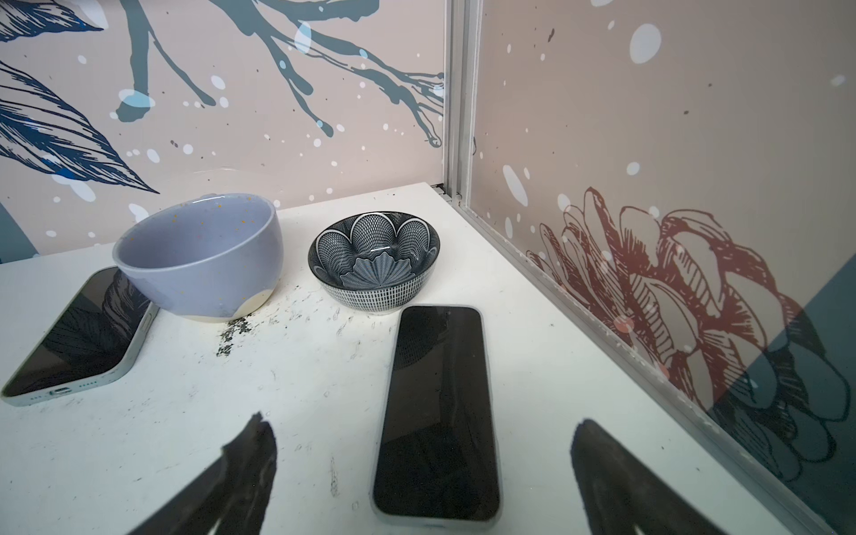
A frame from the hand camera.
How should I move — left/right, up/down — so the gripper aims at the phone located at [435, 485]? No need to be exact. Reply in plain English. -> To aim the arm at the phone located at [435, 485], jog it 0in right and 4in down.
How far is the fingertip position from the bowl located at [224, 257]? No need to be exact. Reply in plain English. -> Measured at the fingertips, my distance to the bowl located at [224, 257] is 8in.
